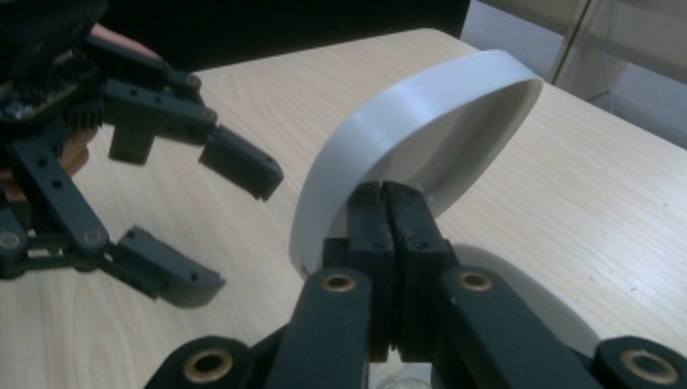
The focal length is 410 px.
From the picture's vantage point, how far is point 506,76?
0.341 ft

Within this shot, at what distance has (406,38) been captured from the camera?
23.14 inches

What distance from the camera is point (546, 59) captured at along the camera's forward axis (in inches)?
74.23

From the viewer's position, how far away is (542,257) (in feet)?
0.980

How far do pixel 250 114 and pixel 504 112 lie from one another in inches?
11.69

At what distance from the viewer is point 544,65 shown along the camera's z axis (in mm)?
1916

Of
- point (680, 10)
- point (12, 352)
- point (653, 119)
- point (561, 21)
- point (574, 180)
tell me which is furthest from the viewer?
point (653, 119)

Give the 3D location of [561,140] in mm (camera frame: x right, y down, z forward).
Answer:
(226, -56, 423)

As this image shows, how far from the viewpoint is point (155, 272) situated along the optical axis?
143mm

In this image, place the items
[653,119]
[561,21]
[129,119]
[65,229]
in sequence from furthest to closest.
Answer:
[653,119] > [561,21] > [129,119] > [65,229]

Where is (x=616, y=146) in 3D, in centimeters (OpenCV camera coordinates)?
(28.4, -5.0, 42.4)

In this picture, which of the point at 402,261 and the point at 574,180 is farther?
the point at 574,180

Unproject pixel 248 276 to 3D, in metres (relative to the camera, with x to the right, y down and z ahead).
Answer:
(-0.061, 0.053, 0.266)

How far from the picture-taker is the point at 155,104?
18.2 cm

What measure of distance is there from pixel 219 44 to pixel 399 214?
0.950 meters

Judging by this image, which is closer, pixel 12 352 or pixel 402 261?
pixel 402 261

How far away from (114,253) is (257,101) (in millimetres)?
312

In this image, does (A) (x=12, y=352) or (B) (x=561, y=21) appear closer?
(A) (x=12, y=352)

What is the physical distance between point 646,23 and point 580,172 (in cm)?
141.1

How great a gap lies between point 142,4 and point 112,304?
2.412 feet

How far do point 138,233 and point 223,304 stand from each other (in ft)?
0.389

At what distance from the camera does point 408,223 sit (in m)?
0.087

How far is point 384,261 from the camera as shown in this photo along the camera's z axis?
3.09 inches
